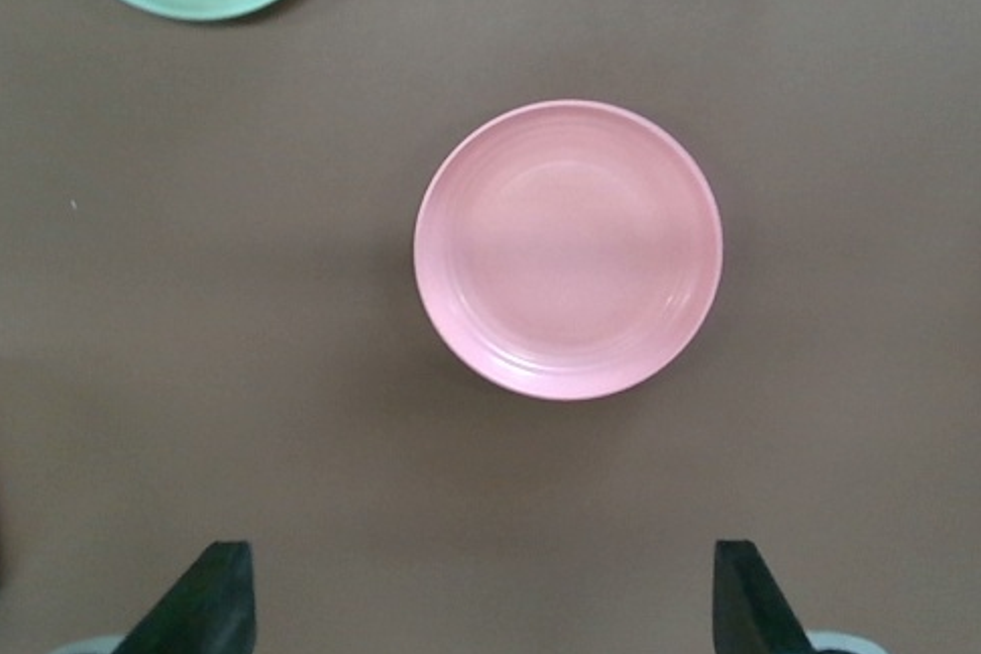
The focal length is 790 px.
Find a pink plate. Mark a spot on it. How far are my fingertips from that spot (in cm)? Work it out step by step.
Where the fingertips would meet: pixel (486, 558), depth ≈ 16.4 cm
Pink plate: pixel (570, 251), depth ≈ 52.5 cm
Forward = object depth - fingertip depth = 52.5 - 16.4 = 36.1 cm
Right of the fingertips ≈ 3.4 cm
Down from the fingertips ≈ -7.0 cm
Distance = √(forward² + right² + down²) = √(36.1² + 3.4² + (-7.0)²) = 36.9 cm
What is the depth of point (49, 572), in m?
0.585
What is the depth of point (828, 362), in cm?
54.4
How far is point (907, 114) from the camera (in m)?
0.505
